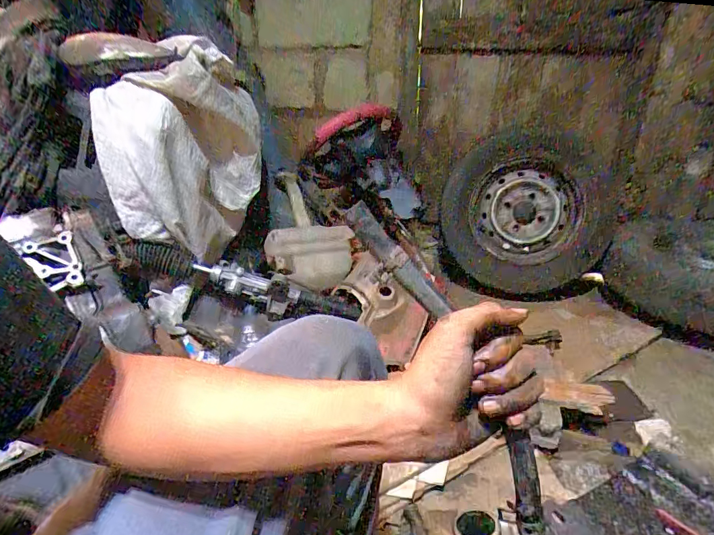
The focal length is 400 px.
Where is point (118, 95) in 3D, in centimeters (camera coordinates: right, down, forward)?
(-50.0, -36.1, 84.5)

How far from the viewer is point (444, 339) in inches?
10.43

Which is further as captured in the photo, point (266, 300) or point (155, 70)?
point (266, 300)

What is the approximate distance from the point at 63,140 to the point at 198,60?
34.3cm

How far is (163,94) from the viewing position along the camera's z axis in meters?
0.83

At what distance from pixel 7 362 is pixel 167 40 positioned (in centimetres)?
79.9

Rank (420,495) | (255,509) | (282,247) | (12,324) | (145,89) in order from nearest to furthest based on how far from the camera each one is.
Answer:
(12,324), (255,509), (420,495), (145,89), (282,247)

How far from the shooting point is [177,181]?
922 millimetres

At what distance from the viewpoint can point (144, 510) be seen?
32.3 centimetres

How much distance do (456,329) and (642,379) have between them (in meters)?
1.06

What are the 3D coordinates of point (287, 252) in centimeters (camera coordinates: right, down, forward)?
(-19.3, -4.2, 112.9)

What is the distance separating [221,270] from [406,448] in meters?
0.84

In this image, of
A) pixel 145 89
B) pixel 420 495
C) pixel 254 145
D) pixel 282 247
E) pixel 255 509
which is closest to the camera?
pixel 255 509

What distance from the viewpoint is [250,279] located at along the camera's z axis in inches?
40.26

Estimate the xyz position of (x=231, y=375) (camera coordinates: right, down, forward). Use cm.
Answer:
(-10.1, 8.7, 32.3)

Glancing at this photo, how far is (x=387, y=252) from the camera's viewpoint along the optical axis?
114.4cm

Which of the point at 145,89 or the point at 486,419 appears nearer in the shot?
the point at 486,419

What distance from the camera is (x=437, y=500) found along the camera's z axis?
75.5 cm

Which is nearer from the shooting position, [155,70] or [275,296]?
[155,70]

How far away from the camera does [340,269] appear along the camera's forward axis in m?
1.12

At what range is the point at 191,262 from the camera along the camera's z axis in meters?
1.01

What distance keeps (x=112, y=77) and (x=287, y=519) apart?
0.90 metres

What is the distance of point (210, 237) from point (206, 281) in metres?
0.12
